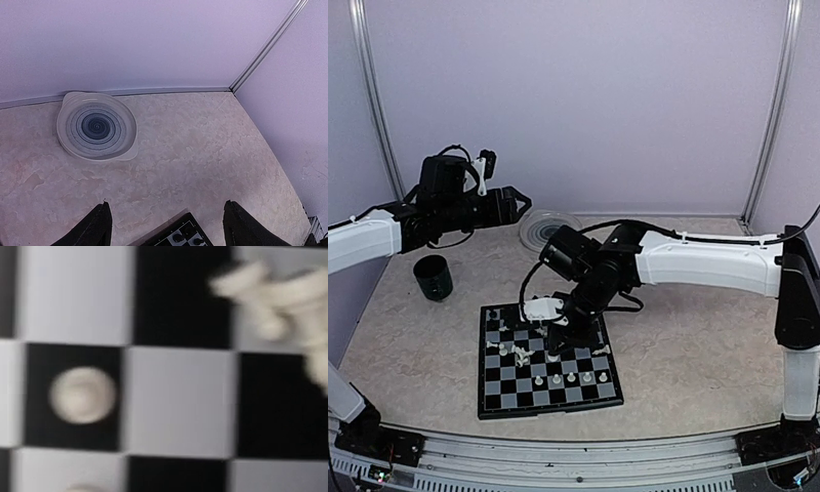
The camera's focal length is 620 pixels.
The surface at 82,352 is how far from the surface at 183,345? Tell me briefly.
About 2.9cm apart.
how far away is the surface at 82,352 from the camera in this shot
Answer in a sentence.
The surface at 82,352 sits about 18.1cm away.
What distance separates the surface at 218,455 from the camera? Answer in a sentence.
The surface at 218,455 sits about 18.3cm away.
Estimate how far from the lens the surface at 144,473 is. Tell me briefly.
Maybe 18.3cm.
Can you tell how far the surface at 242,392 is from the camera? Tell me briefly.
Close to 18.3cm.
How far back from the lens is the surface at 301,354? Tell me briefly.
18.3cm.
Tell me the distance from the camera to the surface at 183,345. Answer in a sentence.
The camera is 18.2cm from the surface at 183,345.
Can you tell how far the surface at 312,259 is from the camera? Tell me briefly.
Looks like 18.2cm.
